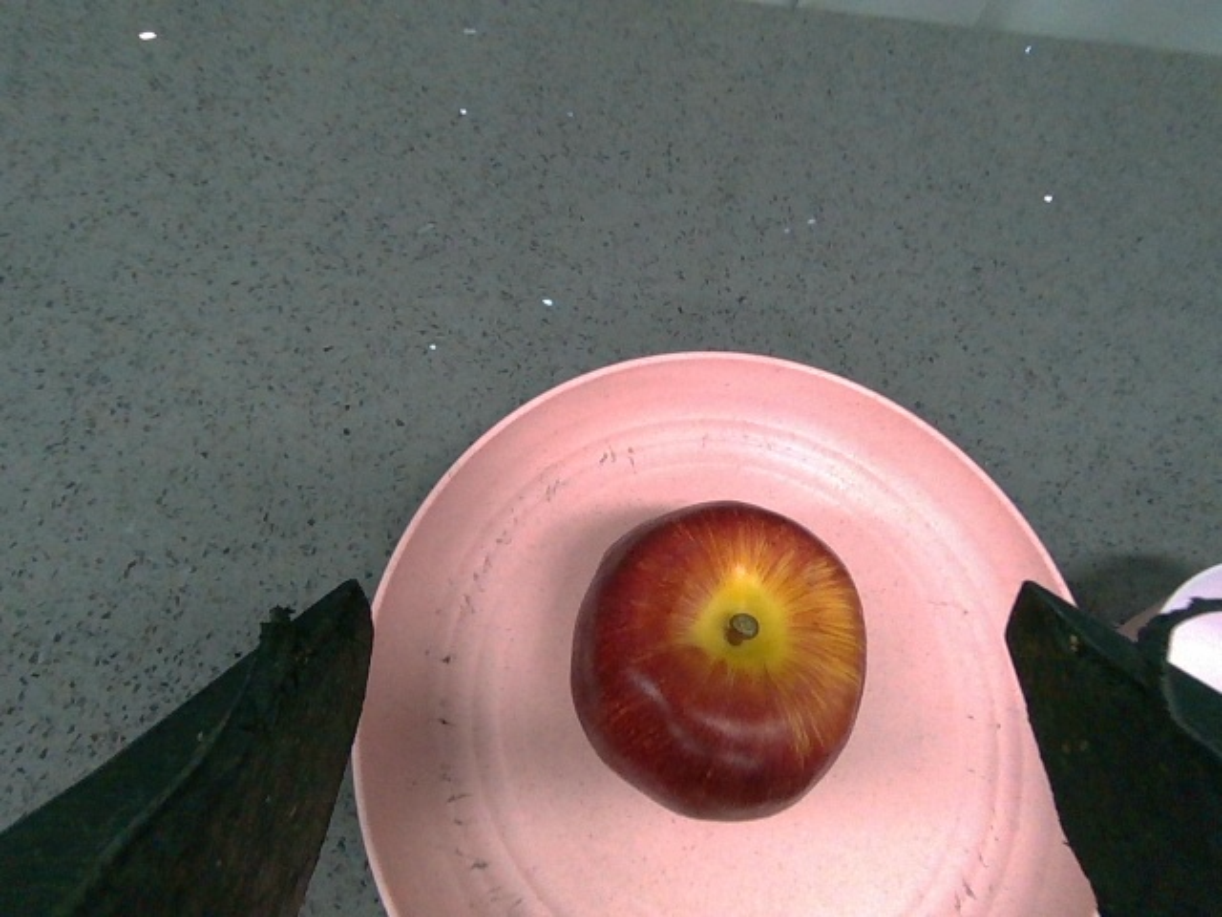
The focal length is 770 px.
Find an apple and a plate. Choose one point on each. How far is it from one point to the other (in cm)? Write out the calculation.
Apple: pixel (718, 635), depth: about 17.7 cm
Plate: pixel (493, 812), depth: about 21.8 cm
Offset in the image plane: about 8.4 cm
Depth offset = 21.8 - 17.7 = 4.1 cm
Total distance = sqrt(offset in the image plane^2 + depth offset^2) = sqrt(8.4^2 + 4.1^2) = 9.3 cm
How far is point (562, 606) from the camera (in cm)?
24.2
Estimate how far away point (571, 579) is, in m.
0.245
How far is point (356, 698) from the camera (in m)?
0.095
